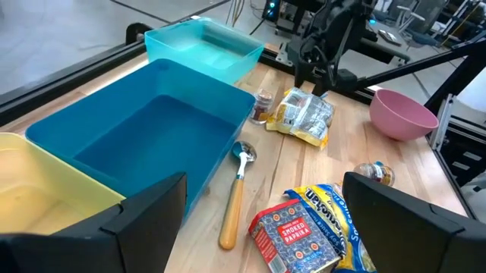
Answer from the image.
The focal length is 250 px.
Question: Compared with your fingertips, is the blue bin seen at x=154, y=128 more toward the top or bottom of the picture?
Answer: The blue bin seen at x=154, y=128 is closer to the top edge than the fingertips.

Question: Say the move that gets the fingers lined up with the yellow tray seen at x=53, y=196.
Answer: That's 22 cm left and 10 cm down.

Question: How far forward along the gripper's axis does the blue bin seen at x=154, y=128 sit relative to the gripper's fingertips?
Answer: Estimated 28 cm.

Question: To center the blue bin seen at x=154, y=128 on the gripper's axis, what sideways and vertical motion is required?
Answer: It's 16 cm left and 6 cm down in the gripper's frame.

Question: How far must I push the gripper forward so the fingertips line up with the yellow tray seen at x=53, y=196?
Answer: It's 13 cm.

